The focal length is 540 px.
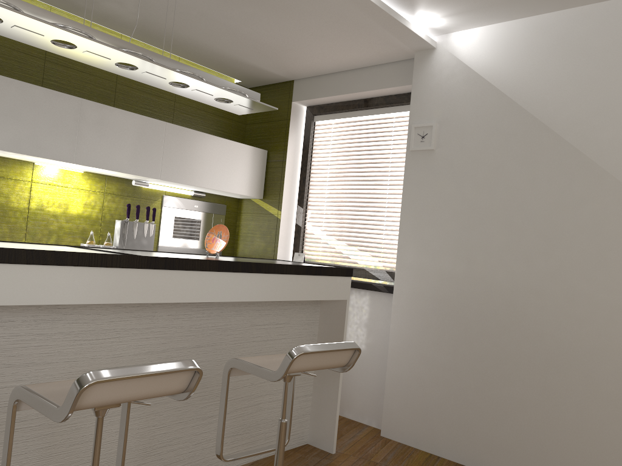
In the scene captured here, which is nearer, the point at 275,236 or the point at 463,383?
the point at 463,383

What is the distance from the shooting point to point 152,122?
3891 mm

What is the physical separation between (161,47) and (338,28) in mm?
1487

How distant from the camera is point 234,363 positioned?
2256mm

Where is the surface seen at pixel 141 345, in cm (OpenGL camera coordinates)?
(-77, -52, -247)

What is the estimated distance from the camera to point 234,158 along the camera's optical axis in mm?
4490

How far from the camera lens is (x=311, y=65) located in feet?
13.9

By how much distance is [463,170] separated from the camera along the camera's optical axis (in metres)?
3.45

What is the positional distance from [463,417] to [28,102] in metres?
3.27

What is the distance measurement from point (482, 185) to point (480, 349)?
101 centimetres

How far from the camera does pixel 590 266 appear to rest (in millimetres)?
2927

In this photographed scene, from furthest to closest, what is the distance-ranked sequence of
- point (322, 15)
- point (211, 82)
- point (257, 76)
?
1. point (257, 76)
2. point (322, 15)
3. point (211, 82)

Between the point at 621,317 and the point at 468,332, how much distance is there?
2.80ft

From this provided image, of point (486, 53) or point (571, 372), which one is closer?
point (571, 372)

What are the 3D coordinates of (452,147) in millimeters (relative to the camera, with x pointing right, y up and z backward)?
(926, 561, -3517)

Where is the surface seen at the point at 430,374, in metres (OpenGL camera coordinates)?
(0.77, -0.91, -3.48)

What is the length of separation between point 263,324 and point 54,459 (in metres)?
1.23

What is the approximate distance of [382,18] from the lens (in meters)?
3.28

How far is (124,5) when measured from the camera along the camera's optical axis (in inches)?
135

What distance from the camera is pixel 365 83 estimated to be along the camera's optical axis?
416cm

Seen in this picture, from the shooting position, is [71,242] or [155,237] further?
[155,237]

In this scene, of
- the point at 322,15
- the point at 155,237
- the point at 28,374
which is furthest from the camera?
the point at 155,237

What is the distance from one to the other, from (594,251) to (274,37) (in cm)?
245
